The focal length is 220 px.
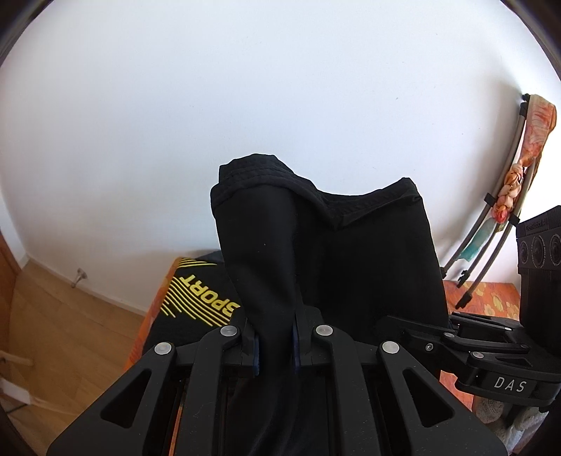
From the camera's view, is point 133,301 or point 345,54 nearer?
point 345,54

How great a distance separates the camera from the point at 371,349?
0.204ft

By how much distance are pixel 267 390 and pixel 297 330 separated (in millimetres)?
36

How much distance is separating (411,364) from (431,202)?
334 millimetres

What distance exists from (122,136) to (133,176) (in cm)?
6.7

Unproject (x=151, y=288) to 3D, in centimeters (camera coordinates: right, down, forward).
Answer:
(-30.9, 13.8, 45.3)

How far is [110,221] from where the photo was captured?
33.2 centimetres

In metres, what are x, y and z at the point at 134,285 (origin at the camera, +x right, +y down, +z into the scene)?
(-0.366, 0.135, 0.454)

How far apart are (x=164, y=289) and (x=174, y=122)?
0.826 ft

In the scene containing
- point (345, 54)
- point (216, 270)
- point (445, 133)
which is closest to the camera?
point (345, 54)

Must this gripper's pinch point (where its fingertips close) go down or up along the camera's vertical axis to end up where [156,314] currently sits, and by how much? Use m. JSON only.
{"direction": "down", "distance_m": 0.088}

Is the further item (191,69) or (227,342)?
(191,69)

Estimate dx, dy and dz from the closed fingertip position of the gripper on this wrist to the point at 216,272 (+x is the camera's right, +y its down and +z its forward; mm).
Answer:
(-99, 31, 209)

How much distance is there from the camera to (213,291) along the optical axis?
1.026 feet

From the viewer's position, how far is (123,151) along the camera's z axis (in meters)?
0.248

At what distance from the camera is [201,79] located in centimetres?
19.6

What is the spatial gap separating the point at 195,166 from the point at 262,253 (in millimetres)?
239

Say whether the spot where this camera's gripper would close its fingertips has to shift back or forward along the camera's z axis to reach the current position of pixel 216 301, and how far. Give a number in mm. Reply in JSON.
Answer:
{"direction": "forward", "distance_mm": 170}

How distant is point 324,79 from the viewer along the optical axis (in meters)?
0.197

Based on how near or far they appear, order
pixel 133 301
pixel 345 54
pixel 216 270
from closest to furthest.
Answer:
pixel 345 54 < pixel 216 270 < pixel 133 301

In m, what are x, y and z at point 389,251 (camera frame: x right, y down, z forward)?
(0.065, 0.011, 0.111)

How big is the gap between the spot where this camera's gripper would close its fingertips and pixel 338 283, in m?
0.039

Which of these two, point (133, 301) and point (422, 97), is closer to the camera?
point (422, 97)

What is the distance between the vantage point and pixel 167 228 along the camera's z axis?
0.336 meters

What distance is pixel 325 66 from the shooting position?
186 mm

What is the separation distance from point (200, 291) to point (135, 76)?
1.091ft

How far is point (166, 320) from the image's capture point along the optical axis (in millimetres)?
261
